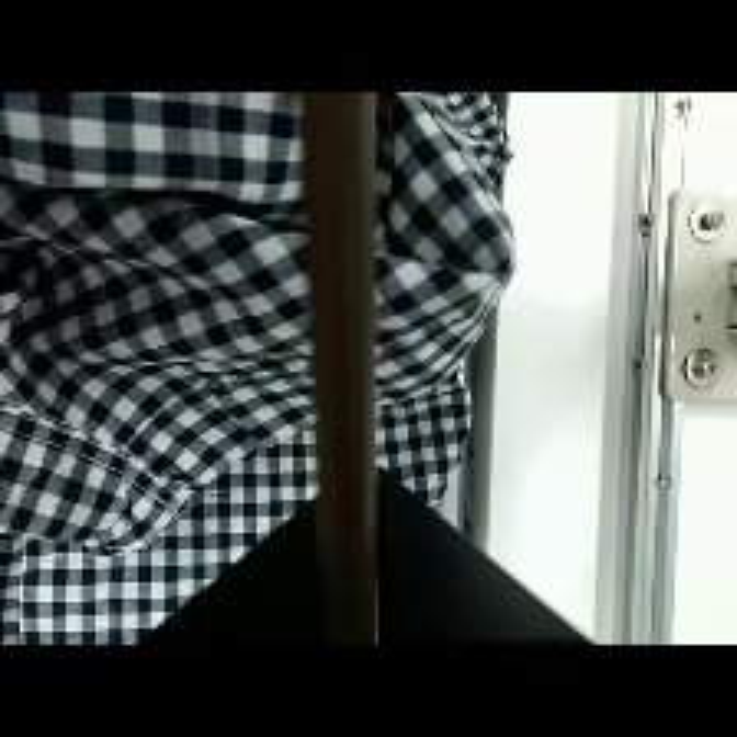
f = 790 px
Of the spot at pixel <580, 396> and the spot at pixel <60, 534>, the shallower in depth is the spot at pixel <60, 534>.
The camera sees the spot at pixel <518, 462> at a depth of 372 mm.
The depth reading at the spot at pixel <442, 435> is 324 mm.
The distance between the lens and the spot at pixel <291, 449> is 316 mm.
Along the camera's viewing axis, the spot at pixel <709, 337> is 378 mm out.
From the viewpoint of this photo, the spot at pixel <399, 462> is 324 mm away.
